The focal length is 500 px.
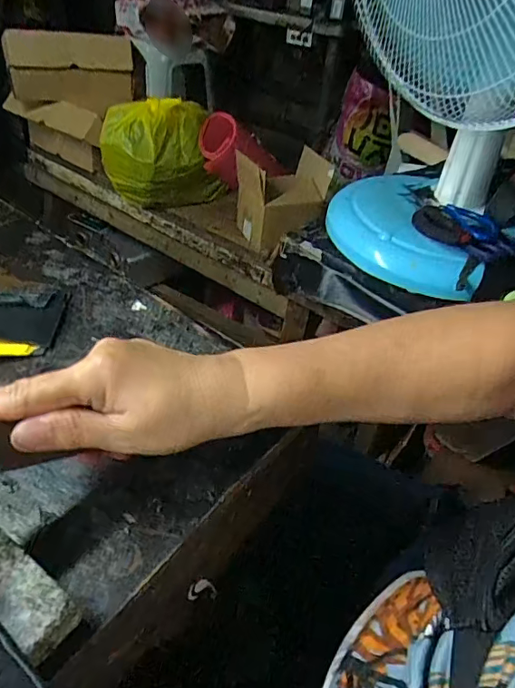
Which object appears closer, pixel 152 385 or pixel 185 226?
pixel 152 385

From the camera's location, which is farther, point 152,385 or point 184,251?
point 184,251

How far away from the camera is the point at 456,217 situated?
0.699 m

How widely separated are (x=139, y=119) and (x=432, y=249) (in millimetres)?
712

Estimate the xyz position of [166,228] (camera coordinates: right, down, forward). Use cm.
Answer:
(-20.9, -26.5, 115.6)

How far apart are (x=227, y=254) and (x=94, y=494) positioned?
813 millimetres

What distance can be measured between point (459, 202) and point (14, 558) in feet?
2.262

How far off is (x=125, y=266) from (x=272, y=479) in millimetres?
1101

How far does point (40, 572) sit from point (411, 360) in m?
0.233

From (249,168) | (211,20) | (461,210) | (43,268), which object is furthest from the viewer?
(211,20)

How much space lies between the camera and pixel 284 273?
744 millimetres

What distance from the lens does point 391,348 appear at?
0.312 metres

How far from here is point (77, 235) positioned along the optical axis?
4.825 ft

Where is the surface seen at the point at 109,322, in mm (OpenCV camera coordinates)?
(-125, -18, 427)

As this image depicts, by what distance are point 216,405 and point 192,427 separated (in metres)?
0.017

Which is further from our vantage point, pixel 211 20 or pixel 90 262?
pixel 211 20

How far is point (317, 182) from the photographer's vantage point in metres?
1.007

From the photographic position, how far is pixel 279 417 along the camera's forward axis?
0.963ft

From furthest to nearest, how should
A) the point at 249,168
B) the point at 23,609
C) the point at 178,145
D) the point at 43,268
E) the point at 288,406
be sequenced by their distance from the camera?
the point at 178,145
the point at 249,168
the point at 43,268
the point at 288,406
the point at 23,609

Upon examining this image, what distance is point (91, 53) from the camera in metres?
1.138

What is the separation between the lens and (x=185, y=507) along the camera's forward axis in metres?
0.304

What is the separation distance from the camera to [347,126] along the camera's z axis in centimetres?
201.1

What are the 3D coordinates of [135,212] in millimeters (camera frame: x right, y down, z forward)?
(-293, -315, 1213)
